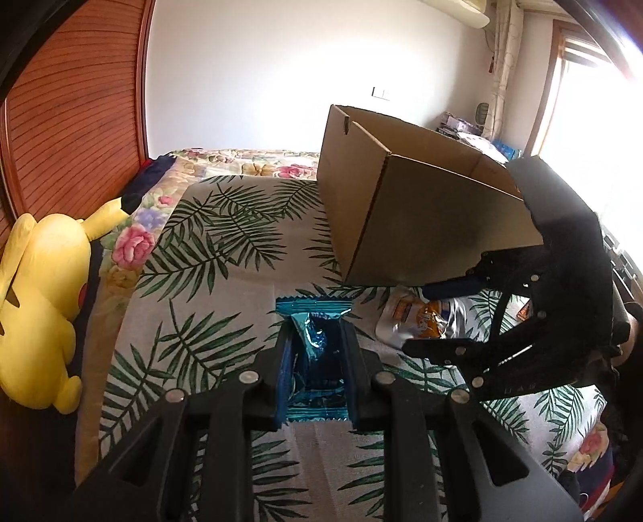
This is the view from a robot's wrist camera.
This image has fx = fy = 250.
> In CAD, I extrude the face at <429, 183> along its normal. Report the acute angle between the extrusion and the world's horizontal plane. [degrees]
2°
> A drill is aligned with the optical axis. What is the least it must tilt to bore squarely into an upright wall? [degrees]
41°
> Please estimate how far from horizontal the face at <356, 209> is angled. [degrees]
88°
